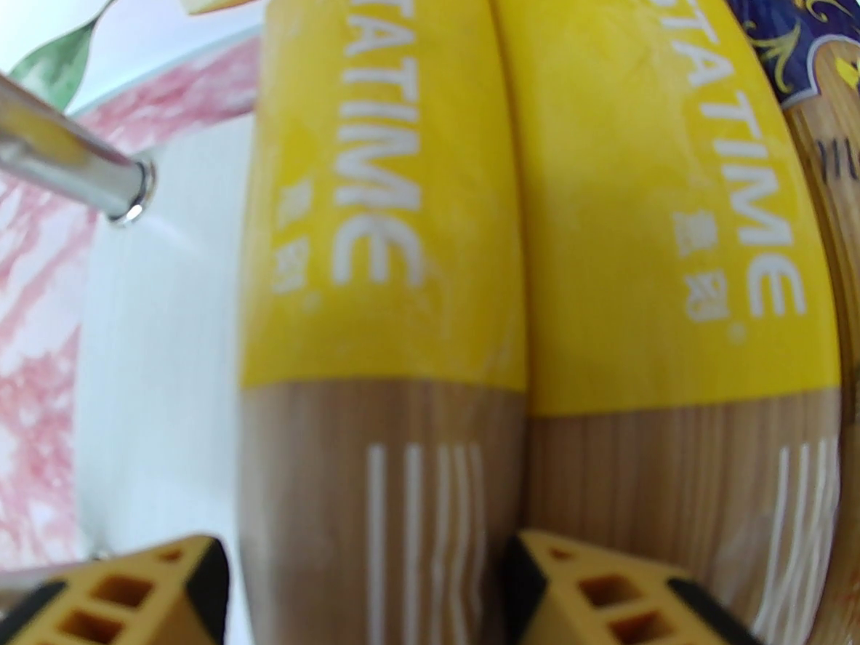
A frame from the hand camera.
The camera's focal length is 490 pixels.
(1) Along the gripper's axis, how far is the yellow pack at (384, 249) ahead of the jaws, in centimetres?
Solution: Roughly 2.6 cm
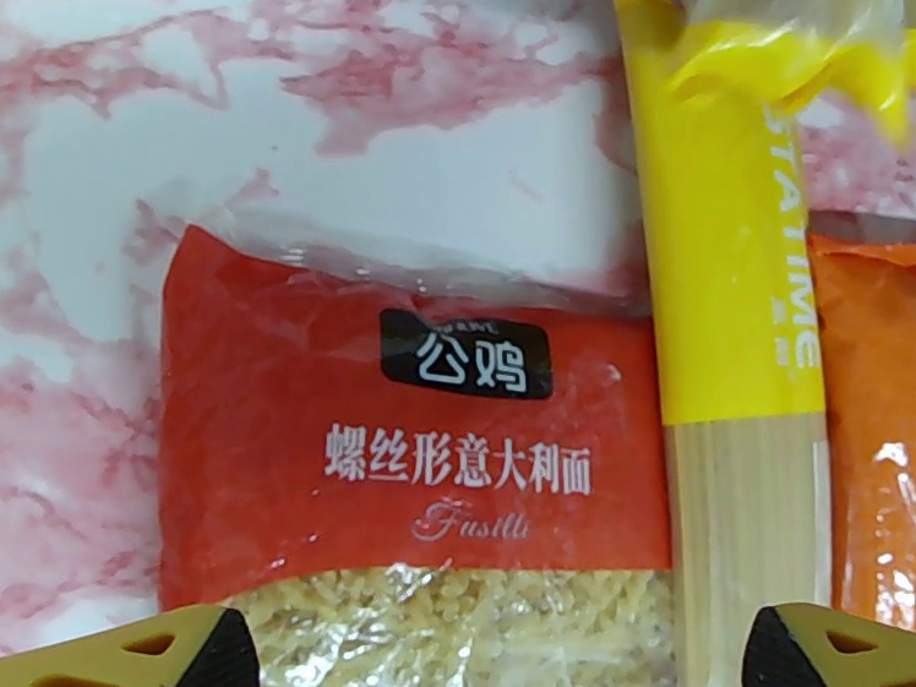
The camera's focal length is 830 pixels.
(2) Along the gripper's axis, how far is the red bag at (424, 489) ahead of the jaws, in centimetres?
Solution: Roughly 8.9 cm
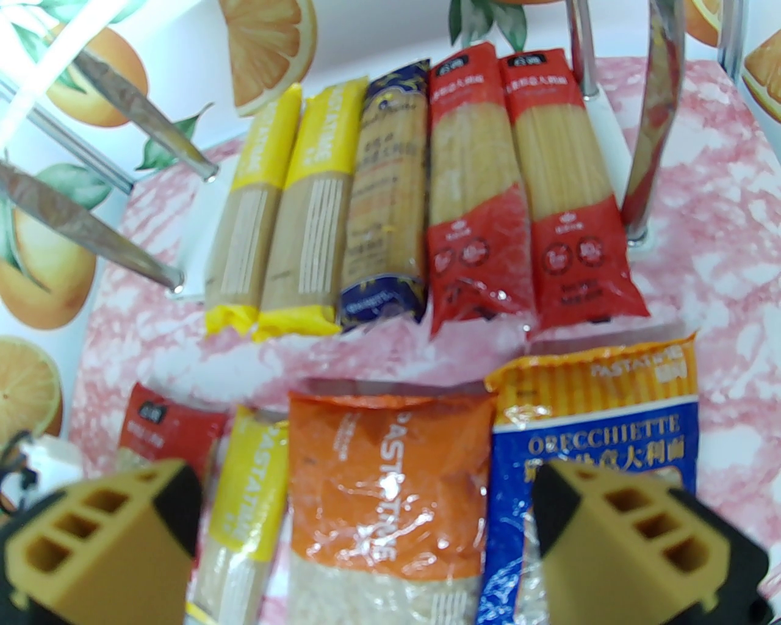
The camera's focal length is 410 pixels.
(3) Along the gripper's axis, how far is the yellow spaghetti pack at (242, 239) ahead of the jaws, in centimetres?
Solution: Roughly 28.4 cm
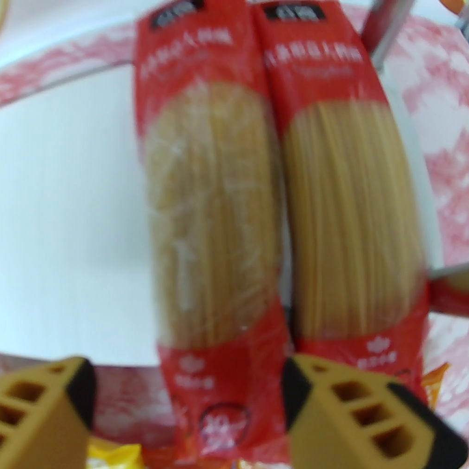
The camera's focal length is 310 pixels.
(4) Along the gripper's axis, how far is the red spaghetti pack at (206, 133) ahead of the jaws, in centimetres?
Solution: Roughly 8.1 cm
